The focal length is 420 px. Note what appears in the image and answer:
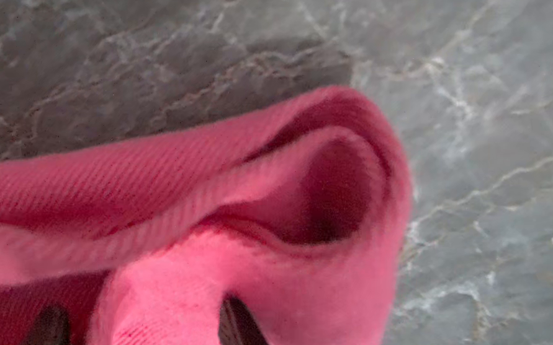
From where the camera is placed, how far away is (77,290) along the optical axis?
8.5 cm

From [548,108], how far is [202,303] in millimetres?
83

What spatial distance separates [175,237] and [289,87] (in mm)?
36

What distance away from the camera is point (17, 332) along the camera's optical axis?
8.4 cm

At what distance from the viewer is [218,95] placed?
86mm

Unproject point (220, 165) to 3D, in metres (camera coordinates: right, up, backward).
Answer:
(-0.011, 0.001, -0.080)

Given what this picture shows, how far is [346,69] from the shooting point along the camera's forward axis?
0.089 m

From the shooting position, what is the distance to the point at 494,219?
0.127 m

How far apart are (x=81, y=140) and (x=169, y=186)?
0.080 feet

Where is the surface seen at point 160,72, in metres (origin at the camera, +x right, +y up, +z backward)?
(-0.023, 0.018, -0.079)

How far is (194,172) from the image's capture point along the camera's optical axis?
7.9cm

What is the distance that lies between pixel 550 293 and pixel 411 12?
0.334 ft

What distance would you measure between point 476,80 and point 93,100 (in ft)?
0.254

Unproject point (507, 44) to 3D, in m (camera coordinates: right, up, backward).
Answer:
(0.042, 0.024, -0.095)

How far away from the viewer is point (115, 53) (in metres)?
0.074

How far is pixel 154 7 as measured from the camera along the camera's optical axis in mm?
71

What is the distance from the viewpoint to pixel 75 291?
8.5 cm
